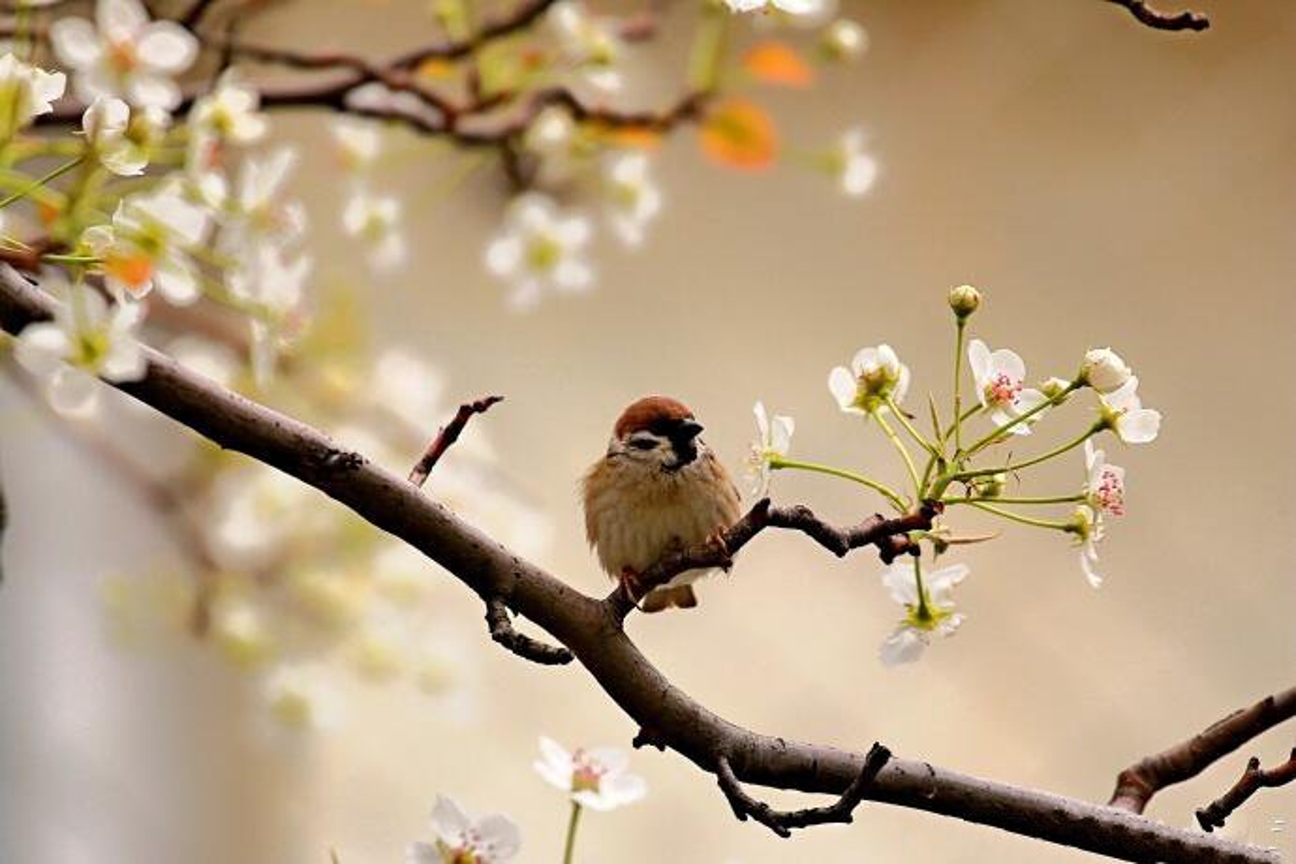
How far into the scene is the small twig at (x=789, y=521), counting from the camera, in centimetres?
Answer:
95.8
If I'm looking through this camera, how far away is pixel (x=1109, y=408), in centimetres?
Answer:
102.1
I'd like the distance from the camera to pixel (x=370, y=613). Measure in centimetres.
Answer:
187.8
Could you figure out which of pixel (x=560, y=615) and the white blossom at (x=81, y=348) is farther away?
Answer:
pixel (x=560, y=615)
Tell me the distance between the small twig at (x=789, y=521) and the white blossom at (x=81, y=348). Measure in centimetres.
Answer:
28.1
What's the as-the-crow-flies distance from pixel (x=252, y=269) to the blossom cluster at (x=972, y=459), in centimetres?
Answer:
31.0
